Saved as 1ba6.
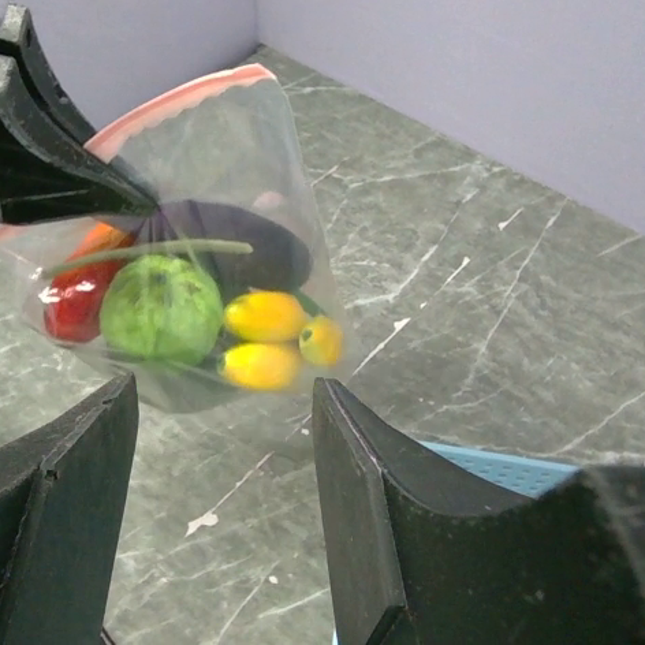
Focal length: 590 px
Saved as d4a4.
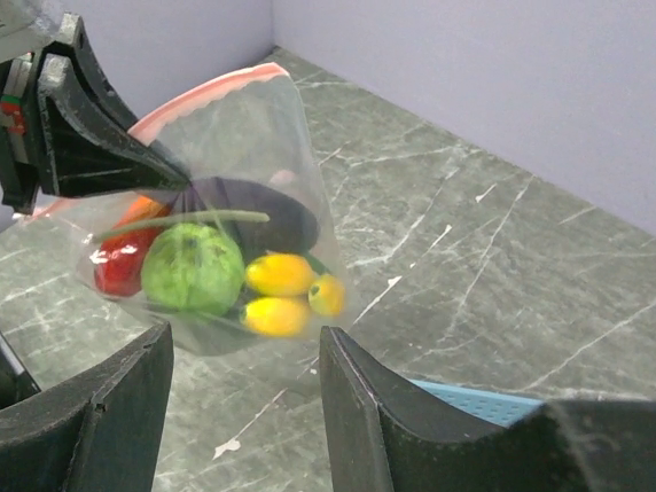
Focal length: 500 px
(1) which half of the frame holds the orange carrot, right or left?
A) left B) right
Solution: A
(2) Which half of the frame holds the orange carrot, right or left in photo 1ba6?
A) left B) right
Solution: A
